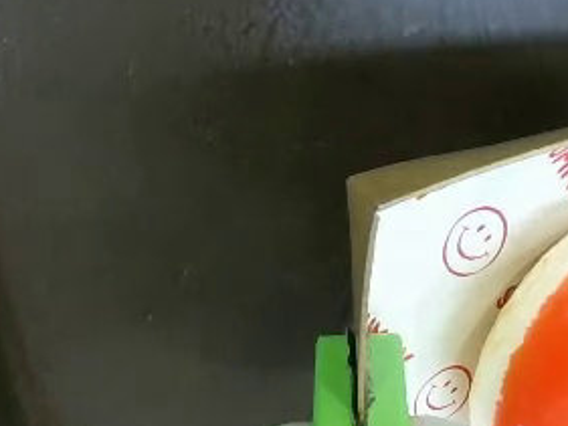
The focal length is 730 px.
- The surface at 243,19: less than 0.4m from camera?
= yes
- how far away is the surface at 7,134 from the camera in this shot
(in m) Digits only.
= 0.199
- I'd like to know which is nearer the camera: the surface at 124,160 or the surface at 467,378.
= surface at 467,378
